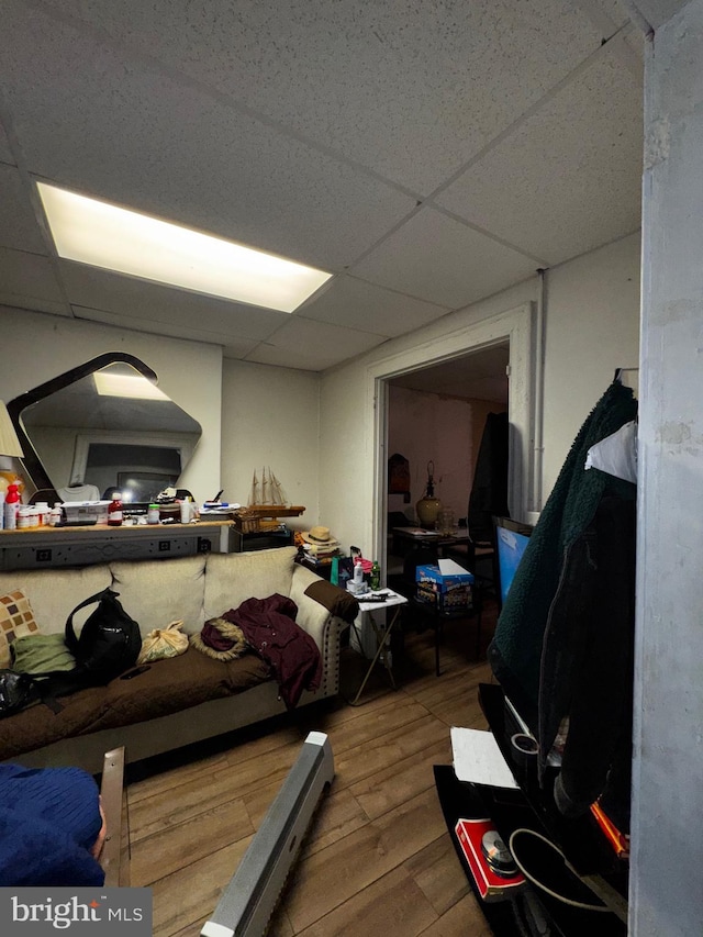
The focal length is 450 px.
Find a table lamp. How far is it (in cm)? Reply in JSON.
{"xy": [428, 502], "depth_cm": 447.0}
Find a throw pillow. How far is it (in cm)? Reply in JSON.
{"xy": [41, 654], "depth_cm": 214.2}
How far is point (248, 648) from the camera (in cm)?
243.7
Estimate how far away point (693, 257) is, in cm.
85.8
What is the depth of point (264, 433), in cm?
379.1
